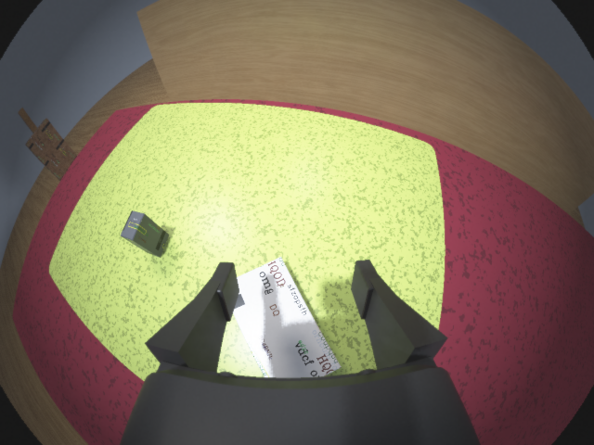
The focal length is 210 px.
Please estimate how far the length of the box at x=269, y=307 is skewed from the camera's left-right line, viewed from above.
approximately 63 degrees

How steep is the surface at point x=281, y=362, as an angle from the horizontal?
approximately 0 degrees

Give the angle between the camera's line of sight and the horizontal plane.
approximately 63 degrees

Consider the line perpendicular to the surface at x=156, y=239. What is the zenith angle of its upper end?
approximately 90 degrees

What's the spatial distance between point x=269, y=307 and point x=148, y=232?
approximately 0.141 metres

